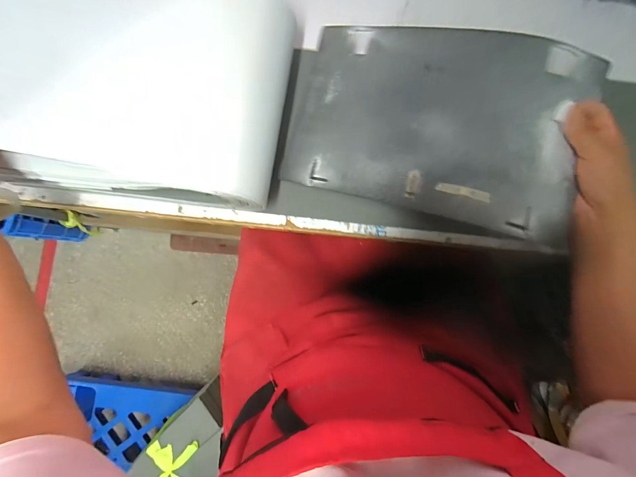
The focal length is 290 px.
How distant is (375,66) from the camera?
14.67 inches

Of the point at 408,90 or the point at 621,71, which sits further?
the point at 621,71

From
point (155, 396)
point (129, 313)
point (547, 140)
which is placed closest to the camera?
point (547, 140)

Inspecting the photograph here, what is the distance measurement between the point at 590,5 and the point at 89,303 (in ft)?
5.18

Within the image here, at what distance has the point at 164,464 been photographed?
29.23 inches

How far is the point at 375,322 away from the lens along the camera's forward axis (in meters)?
0.42

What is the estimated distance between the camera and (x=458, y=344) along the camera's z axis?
1.374 ft

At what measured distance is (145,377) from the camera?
108.9 centimetres

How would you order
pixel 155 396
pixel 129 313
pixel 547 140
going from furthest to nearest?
1. pixel 129 313
2. pixel 155 396
3. pixel 547 140

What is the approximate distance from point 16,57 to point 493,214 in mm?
701

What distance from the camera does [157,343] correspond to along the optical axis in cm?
110.4

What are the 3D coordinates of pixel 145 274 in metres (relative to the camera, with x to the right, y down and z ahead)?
(-0.675, 0.139, 1.126)

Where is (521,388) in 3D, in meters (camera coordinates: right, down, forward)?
(0.262, 0.193, 0.372)

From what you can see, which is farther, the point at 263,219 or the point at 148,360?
the point at 148,360

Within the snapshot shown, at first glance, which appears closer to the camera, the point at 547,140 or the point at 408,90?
the point at 547,140

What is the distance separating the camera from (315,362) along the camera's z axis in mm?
369

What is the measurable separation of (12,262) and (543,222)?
0.57m

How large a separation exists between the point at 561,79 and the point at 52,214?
1.33 metres

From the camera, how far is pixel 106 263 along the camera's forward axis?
1.12 meters

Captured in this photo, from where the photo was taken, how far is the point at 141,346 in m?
1.10

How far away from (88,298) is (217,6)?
1.17 metres

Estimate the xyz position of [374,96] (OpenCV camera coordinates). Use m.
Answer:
(0.073, -0.181, 0.369)

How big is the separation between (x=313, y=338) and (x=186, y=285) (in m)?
0.88
